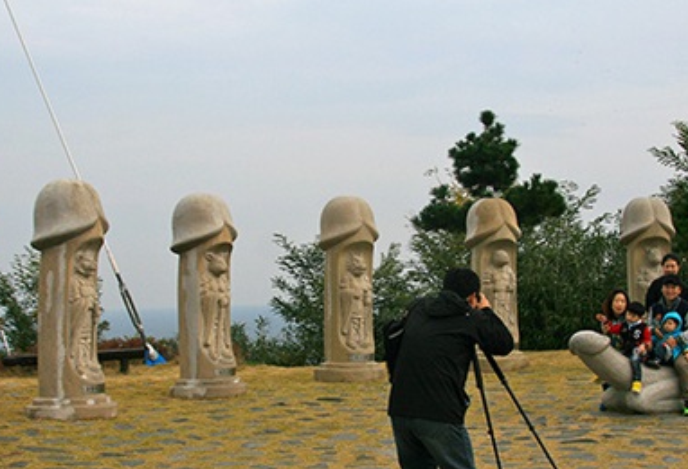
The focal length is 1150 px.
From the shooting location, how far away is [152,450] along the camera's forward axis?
1173cm

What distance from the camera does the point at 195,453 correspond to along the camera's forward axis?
11.5 metres

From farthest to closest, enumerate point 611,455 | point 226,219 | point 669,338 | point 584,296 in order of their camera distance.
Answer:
point 584,296
point 226,219
point 669,338
point 611,455

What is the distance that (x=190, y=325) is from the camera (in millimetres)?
16424

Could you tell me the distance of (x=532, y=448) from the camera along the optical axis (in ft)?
36.4

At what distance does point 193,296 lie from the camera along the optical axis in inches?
649

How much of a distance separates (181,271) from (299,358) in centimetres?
968

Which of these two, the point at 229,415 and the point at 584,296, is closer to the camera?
the point at 229,415

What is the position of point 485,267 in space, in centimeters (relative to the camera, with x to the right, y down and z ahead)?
(239, 57, 1944)

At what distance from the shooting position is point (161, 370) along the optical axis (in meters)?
20.7

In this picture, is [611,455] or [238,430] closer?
[611,455]

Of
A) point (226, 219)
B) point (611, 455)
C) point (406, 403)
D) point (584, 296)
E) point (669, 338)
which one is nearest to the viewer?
point (406, 403)

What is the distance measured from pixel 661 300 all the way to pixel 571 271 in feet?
38.9

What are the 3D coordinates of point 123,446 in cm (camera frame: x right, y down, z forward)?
(-230, 221, 1193)

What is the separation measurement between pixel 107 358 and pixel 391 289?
8.28 m

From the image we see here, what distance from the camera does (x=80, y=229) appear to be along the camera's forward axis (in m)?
13.7

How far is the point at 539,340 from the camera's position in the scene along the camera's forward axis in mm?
24895

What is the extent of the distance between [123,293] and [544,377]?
7779 millimetres

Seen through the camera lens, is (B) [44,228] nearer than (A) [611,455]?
No

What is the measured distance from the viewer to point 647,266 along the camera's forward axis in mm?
19581

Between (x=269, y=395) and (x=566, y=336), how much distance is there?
10.3 meters

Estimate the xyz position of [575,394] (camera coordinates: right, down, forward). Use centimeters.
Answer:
(312, 215, 1550)

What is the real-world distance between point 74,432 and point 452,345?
7.12 metres
